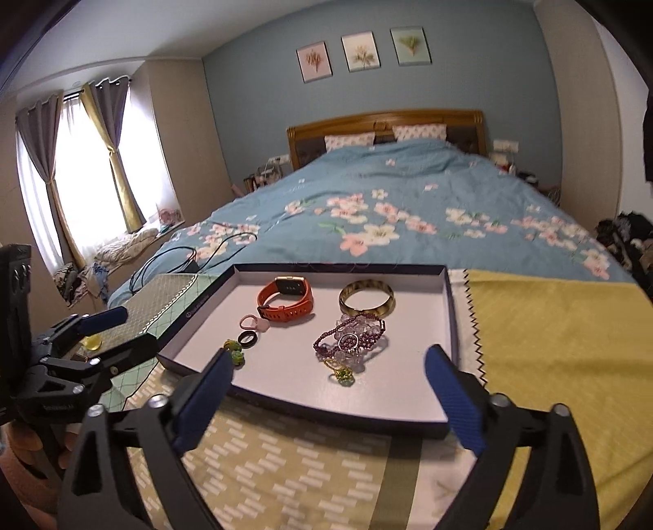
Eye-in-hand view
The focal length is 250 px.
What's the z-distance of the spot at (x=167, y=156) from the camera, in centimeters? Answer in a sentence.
The distance between the lens and the spot at (x=167, y=156) is 186.6 cm.
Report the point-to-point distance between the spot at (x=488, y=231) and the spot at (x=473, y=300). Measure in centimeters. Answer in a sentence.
distance from the spot at (x=488, y=231) to the spot at (x=473, y=300) is roughly 45.1 cm
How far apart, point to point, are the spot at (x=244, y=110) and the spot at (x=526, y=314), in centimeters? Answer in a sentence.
Taking depth into account, the spot at (x=244, y=110) and the spot at (x=526, y=314) are 296.7 cm apart.
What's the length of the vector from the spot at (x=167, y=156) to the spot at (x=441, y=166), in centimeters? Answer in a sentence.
The actual distance between the spot at (x=167, y=156) and the spot at (x=441, y=166) is close to 241.9 cm.
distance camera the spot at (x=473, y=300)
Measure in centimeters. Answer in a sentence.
Along the camera's viewing axis, the spot at (x=473, y=300) is 24.6 cm out.
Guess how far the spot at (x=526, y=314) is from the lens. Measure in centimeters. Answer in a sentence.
The spot at (x=526, y=314) sits 20.6 cm from the camera.
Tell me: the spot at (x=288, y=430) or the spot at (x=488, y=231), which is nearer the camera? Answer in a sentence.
Comparing how far the spot at (x=288, y=430) and the spot at (x=488, y=231) are from the camera, the nearer is the spot at (x=288, y=430).
